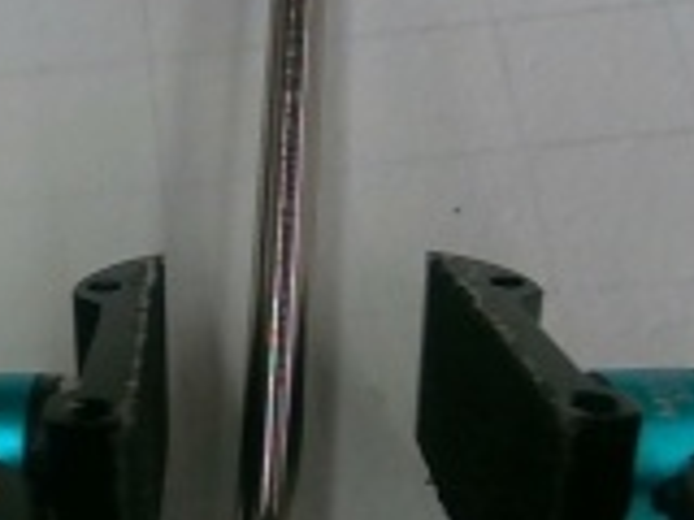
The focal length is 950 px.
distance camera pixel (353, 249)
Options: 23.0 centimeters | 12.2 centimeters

12.2 centimeters

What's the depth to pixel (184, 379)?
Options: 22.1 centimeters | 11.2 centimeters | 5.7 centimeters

11.2 centimeters

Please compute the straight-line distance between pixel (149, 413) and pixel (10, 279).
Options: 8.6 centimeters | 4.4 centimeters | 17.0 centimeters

4.4 centimeters

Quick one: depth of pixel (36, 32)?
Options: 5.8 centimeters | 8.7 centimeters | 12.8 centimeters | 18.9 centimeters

12.8 centimeters

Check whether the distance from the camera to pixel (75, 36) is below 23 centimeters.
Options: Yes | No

Yes

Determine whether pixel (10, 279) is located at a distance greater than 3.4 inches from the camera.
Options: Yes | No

Yes

